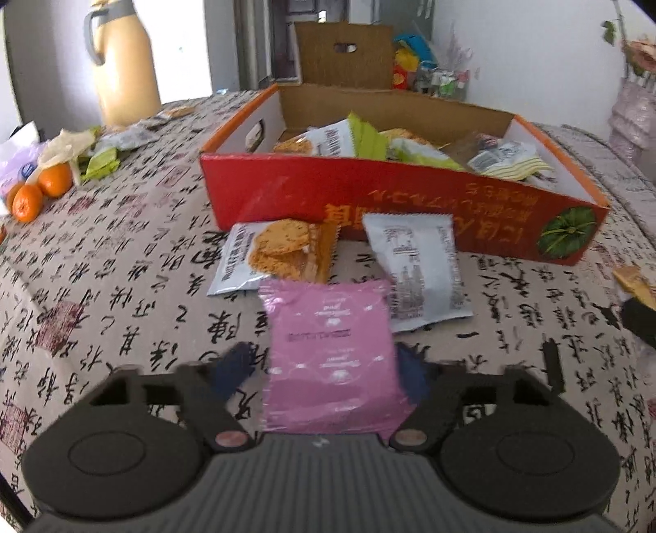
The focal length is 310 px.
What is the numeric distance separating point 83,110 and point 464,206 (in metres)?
3.832

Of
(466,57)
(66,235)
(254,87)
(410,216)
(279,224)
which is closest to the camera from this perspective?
(410,216)

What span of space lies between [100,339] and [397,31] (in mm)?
3153

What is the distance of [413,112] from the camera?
34.3cm

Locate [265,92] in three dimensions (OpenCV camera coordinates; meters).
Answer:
(-0.065, -0.205, 0.298)

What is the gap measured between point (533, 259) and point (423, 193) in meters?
0.123

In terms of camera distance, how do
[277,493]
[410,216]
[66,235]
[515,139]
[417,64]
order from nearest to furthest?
[277,493]
[410,216]
[66,235]
[515,139]
[417,64]

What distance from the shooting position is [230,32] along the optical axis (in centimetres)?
232.5

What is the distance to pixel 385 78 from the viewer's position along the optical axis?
1.008 metres

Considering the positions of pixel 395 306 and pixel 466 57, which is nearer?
pixel 395 306

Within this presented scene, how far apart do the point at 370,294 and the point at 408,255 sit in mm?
36

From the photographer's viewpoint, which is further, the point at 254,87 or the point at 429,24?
the point at 254,87

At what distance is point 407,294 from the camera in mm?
169

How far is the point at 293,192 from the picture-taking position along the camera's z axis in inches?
7.88

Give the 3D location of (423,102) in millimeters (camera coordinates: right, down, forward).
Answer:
(128, -219, 330)

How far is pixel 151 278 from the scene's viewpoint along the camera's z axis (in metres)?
0.202

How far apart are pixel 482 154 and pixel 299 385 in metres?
0.238

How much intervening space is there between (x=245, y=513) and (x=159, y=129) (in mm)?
569

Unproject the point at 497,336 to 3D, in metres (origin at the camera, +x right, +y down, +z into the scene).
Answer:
(0.111, 0.040, 0.170)

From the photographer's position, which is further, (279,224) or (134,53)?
(134,53)

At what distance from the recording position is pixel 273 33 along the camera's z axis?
133.60 inches

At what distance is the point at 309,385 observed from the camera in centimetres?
12.9

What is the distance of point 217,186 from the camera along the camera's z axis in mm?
202
